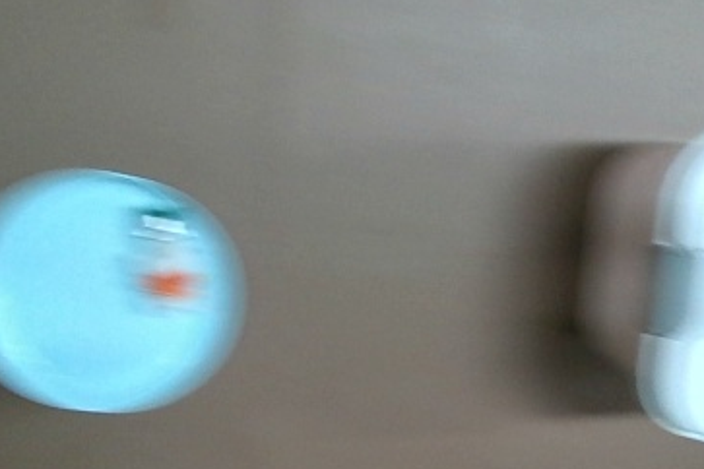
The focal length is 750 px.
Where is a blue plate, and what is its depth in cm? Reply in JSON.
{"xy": [94, 281], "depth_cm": 57.3}
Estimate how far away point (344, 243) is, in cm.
62.0
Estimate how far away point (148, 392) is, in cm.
59.3
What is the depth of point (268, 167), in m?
0.592
